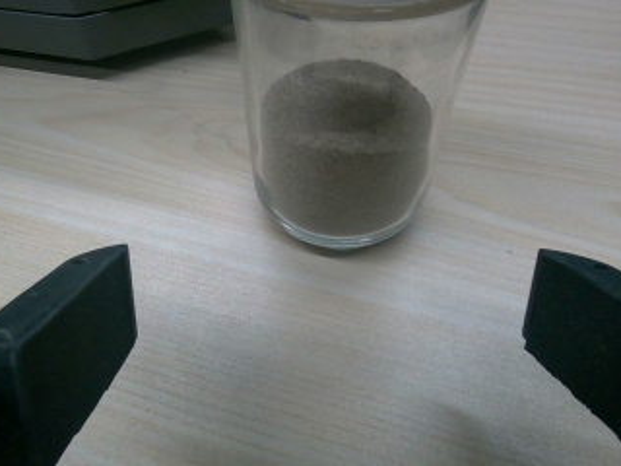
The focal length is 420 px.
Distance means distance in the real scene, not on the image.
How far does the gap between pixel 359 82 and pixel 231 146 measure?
0.312ft

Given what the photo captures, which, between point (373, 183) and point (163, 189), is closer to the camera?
point (373, 183)

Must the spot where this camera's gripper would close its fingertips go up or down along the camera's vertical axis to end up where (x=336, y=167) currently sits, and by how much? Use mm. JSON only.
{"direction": "up", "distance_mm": 25}

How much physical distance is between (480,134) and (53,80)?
0.217 metres

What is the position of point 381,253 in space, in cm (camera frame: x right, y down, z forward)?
(2.4, 0.7, 14.6)

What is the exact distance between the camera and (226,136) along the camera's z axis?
18.7 cm

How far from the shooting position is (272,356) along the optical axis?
122 millimetres

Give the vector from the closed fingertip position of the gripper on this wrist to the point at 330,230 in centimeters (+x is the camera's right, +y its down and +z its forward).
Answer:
(0.3, -0.7, 2.5)

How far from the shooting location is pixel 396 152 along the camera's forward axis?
11.7 centimetres

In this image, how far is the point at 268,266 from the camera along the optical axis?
0.142 meters

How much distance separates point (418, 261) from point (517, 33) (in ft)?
0.594

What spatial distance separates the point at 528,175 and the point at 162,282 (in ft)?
0.476

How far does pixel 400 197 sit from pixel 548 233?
0.198ft

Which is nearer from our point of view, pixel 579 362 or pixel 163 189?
pixel 579 362

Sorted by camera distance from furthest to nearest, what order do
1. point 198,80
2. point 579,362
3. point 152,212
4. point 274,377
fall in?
1. point 198,80
2. point 152,212
3. point 274,377
4. point 579,362

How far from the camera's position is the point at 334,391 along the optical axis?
0.116m

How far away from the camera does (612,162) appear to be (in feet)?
0.580

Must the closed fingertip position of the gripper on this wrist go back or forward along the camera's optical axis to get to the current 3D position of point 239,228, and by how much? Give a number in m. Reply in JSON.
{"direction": "forward", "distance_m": 0.040}

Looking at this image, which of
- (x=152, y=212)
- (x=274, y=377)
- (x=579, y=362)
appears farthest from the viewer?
(x=152, y=212)

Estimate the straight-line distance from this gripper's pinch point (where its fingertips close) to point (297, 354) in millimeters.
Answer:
31

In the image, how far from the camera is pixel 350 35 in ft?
0.301

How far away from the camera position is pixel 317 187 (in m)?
0.125

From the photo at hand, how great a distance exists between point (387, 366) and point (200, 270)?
6.7cm

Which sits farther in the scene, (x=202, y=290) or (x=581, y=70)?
(x=581, y=70)

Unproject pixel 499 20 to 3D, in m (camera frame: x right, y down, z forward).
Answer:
(0.114, -0.128, 0.258)

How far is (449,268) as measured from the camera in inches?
5.60

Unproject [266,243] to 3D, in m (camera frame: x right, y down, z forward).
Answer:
(-0.016, 0.004, 0.148)
